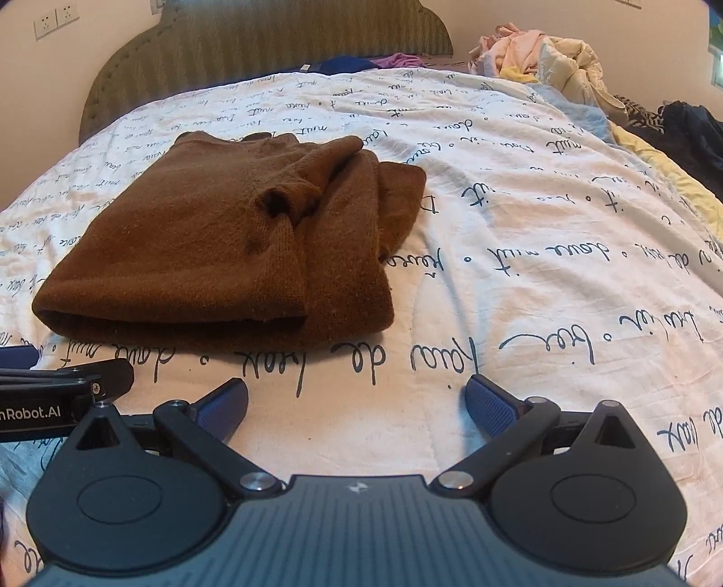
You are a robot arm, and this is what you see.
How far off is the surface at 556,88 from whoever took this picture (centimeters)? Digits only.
59.1

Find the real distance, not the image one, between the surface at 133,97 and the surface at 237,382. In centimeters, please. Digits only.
122.4

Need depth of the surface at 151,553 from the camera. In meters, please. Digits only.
0.033

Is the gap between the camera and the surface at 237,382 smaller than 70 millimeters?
no

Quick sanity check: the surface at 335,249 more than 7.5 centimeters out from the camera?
yes

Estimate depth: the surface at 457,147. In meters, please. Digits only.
0.307

